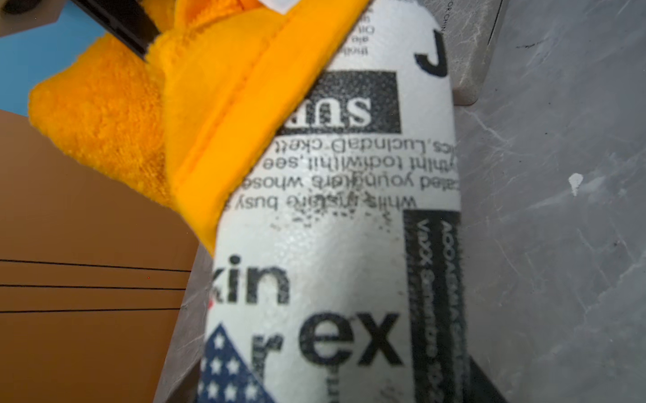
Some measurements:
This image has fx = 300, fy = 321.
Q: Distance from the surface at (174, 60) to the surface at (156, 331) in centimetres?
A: 66.6 cm
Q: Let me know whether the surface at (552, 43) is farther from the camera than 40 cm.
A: no
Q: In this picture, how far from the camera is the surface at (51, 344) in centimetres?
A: 53.6 cm
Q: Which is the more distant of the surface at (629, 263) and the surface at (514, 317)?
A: the surface at (514, 317)
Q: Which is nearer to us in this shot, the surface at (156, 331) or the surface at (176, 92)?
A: the surface at (176, 92)
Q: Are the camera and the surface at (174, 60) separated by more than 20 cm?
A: no
